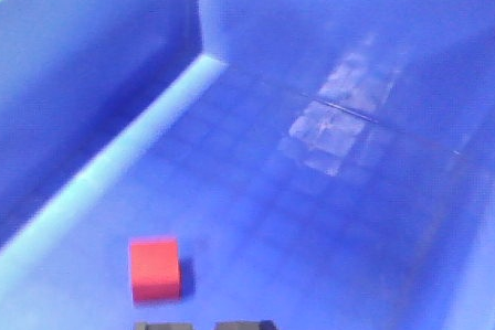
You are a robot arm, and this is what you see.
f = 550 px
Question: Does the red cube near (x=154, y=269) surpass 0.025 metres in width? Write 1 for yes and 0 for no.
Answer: 1

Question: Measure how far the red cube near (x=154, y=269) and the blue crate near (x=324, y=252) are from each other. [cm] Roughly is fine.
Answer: 14

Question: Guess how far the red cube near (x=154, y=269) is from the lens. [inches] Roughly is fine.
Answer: 16

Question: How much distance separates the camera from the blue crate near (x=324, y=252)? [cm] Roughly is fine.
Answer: 45

